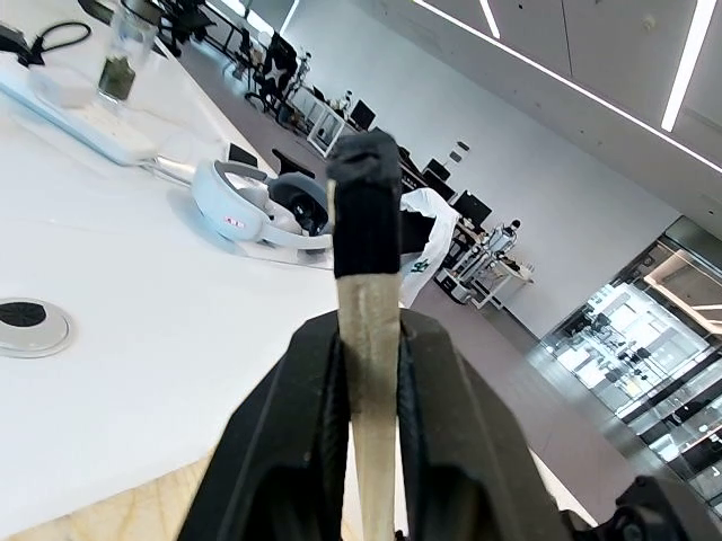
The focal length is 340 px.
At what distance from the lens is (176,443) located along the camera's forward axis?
0.832 ft

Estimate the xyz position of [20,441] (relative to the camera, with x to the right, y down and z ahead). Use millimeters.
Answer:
(-205, 86, 198)

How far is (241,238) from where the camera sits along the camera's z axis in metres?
0.515

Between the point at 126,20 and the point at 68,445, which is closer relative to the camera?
the point at 68,445

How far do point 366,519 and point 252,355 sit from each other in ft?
0.970

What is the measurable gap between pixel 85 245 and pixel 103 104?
42.5cm

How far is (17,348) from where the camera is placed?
0.232m

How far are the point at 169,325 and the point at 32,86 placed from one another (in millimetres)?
405

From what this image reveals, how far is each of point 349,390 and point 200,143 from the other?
84.5cm

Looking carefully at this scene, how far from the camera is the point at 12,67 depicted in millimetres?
452

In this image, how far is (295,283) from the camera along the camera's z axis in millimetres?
547

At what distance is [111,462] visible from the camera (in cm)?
21.9

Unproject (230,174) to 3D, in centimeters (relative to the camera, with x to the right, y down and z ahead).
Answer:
(-24.1, -21.3, 60.0)

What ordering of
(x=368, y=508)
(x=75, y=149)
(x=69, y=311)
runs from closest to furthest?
(x=368, y=508)
(x=69, y=311)
(x=75, y=149)

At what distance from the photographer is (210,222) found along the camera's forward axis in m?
0.512

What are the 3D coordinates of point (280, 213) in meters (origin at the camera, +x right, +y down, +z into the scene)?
(-0.159, -0.147, 0.614)

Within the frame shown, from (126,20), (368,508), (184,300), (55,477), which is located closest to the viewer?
(368,508)

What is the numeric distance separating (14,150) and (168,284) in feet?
0.790

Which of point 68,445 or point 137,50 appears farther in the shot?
point 137,50

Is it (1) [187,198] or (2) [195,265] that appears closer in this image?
(2) [195,265]

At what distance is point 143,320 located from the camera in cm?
31.8

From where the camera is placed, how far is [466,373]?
0.067 metres

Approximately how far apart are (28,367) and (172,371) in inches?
3.60
